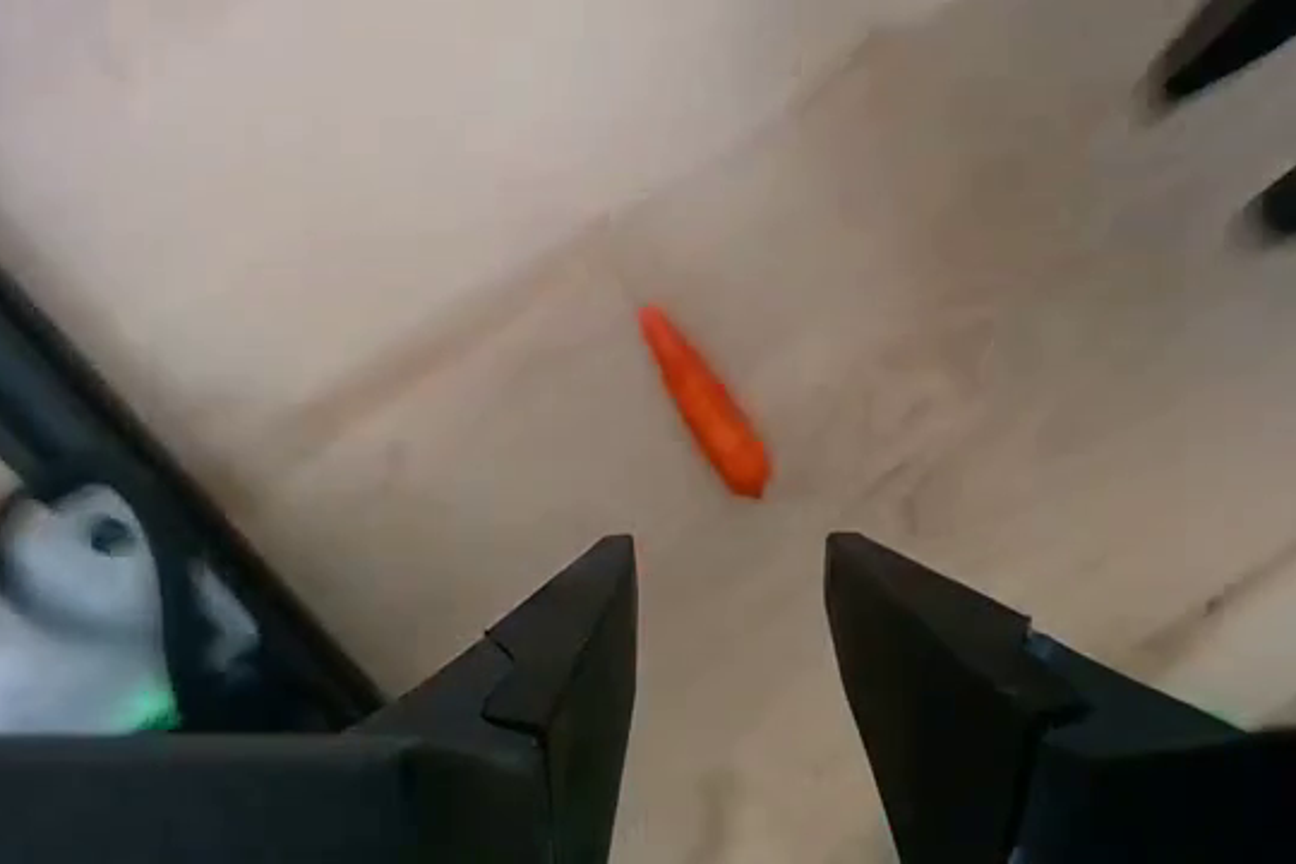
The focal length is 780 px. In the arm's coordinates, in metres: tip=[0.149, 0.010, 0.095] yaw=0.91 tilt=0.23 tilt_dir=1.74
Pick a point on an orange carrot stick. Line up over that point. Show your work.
Orange carrot stick: pixel (709, 409)
Where the gripper would land: (633, 440)
Offset right in the picture ~ 0.019 m
Offset up in the picture ~ 0.010 m
Picture right, in the arm's axes = (cos(yaw), sin(yaw)) = (cos(0.91), sin(0.91)) = (0.614, 0.790)
Picture up, in the arm's axes = (-sin(yaw), cos(yaw)) = (-0.790, 0.614)
Move = offset right * picture right + offset up * picture up = 0.019 * (0.614, 0.790) + 0.010 * (-0.790, 0.614) = (0.004, 0.021) m
Target = tip + move = (0.149, 0.010) + (0.004, 0.021) = (0.153, 0.031) m
Distance to move = sqrt(0.004**2 + 0.021**2) = 0.021 m
Already lined up (within 0.02 m)? 0.021 >= 0.02, so no
